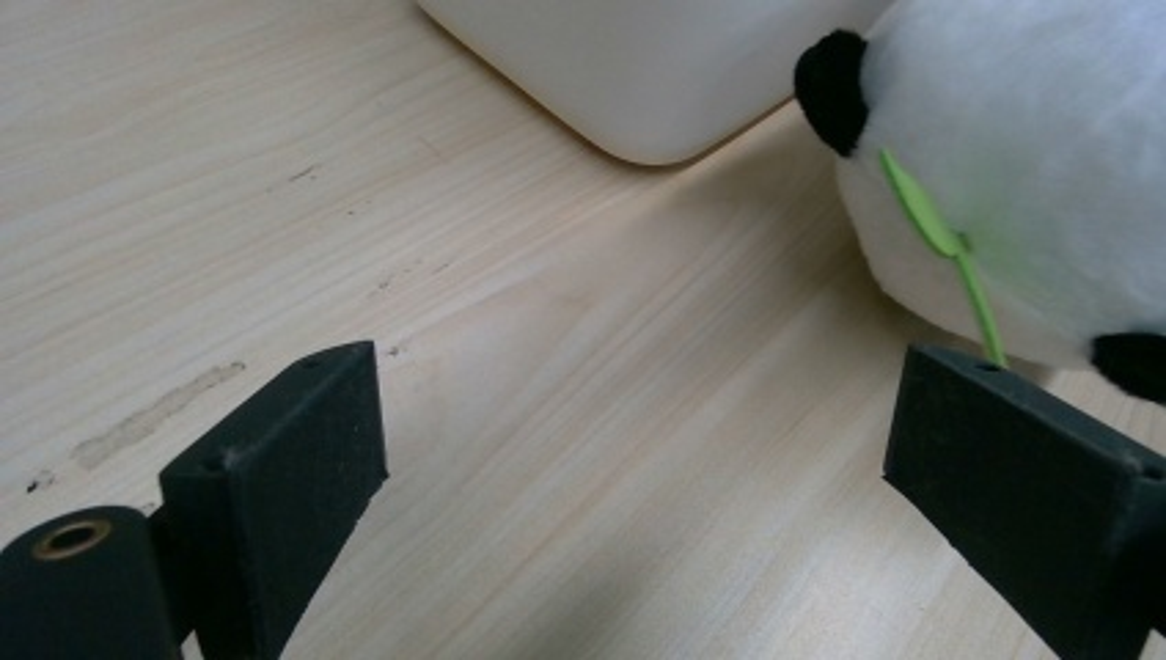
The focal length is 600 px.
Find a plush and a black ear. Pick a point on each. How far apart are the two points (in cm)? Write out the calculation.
Plush: pixel (1005, 89), depth ≈ 13.8 cm
Black ear: pixel (829, 72), depth ≈ 16.5 cm
Gap across the image ≈ 3.4 cm
Depth gap = 16.5 − 13.8 = 2.7 cm
Total distance = √(gap across the image² + depth gap²) = √(3.4² + 2.7²) = 4.3 cm
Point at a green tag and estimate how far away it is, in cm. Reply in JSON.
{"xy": [944, 240], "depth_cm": 15.4}
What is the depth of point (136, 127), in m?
0.218
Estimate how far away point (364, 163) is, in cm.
22.2
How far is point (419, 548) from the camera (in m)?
0.155
